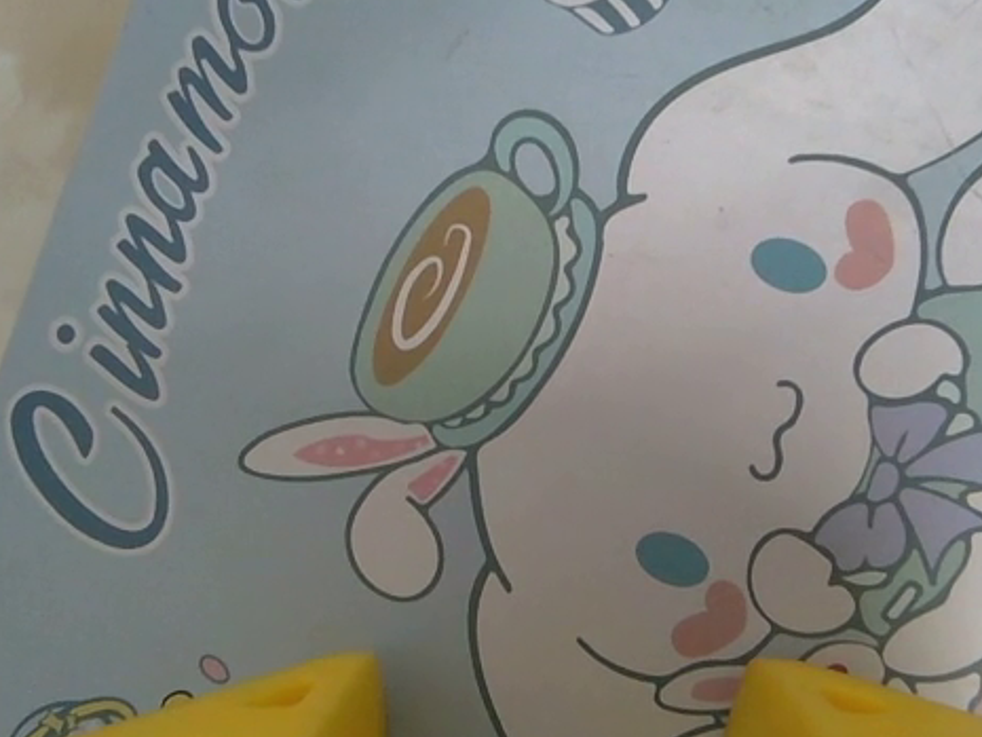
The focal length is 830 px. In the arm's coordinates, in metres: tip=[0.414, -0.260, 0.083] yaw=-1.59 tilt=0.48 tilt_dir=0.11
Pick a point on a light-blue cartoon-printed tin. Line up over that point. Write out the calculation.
Light-blue cartoon-printed tin: at (583, 298)
Spot straight below the gripper: (569, 698)
Error right in the picture: about 0.001 m
Error up in the picture: about 0.044 m
Picture right, in the arm's axes = (cos(yaw), sin(yaw)) = (cos(-1.59), sin(-1.59)) = (-0.019, -1.000)
Picture up, in the arm's axes = (-sin(yaw), cos(yaw)) = (1.000, -0.019)
Move = error right * picture right + error up * picture up = 0.001 * (-0.019, -1.000) + 0.044 * (1.000, -0.019) = (0.044, -0.002) m
Goal = tip + move = (0.414, -0.260) + (0.044, -0.002) = (0.458, -0.262) m
Length of the move = sqrt(0.044^2 + (-0.002)^2) = 0.044 m
Lined up already (within 0.02 m)? 0.044 >= 0.02, so no
